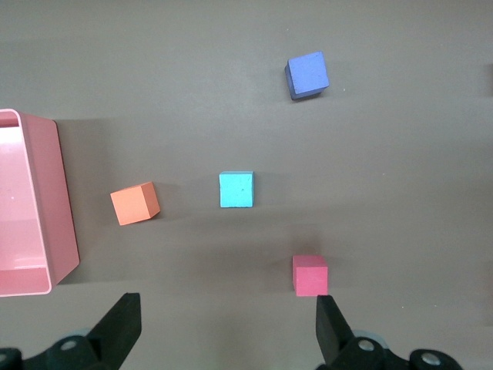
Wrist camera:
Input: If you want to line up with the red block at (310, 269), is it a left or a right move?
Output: Hmm, right.
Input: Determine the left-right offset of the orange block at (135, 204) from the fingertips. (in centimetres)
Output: Around 19.4 centimetres to the left.
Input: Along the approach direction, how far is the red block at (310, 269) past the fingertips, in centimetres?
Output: 37.9 centimetres in the pointing direction.
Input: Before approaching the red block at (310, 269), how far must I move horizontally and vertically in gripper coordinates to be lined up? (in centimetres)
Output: The in-plane displacement from the gripper axis to the red block at (310, 269) amounts to 12.4 centimetres to the right and 12.1 centimetres down.
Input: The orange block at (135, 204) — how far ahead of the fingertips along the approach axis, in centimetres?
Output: Looks like 37.5 centimetres.
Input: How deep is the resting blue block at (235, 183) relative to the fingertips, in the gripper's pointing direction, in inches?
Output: About 14.5 inches, forward only.
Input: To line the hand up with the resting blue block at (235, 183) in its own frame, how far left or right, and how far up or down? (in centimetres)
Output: It's 1.4 centimetres to the left and 3.9 centimetres up in the gripper's frame.
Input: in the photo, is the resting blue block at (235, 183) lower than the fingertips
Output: No.
